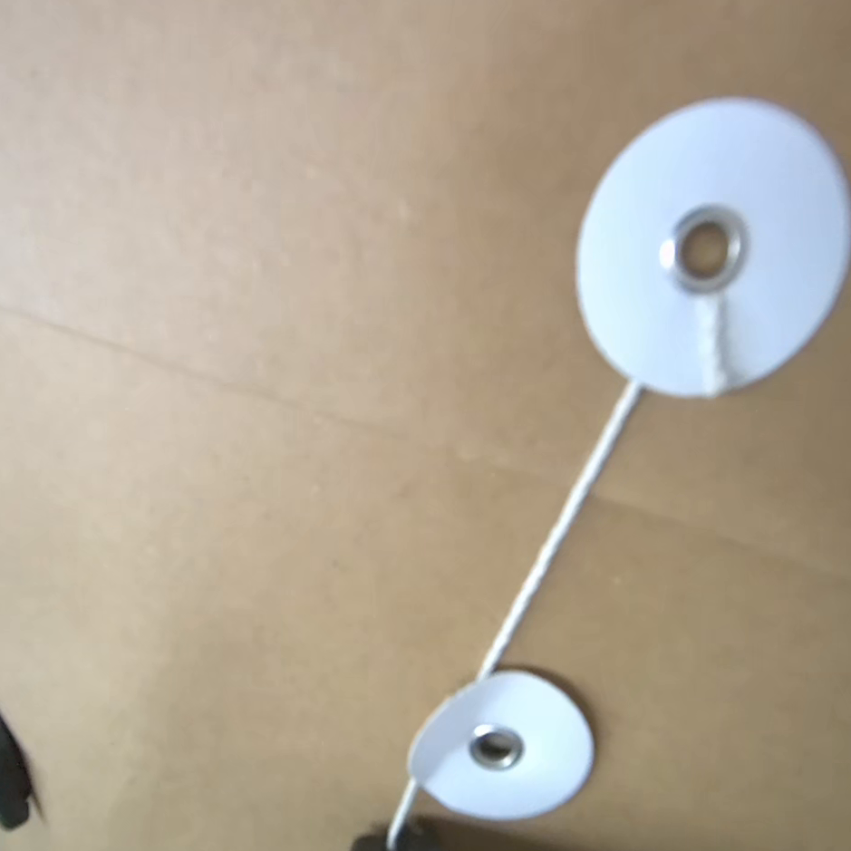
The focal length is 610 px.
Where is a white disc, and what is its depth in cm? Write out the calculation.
Pixel: (502, 752)
Opposite edges: (451, 697), (559, 806)
Span in the image = √((559 - 451)² + (806 - 697)²) = 153 px
Physical span ≈ 1.8 cm
Depth = focal length · physical span / span in the image = 610 · 1.8 / 153 = 7.2 cm
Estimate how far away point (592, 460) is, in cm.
6.1
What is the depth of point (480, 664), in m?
0.07
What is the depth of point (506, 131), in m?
0.05
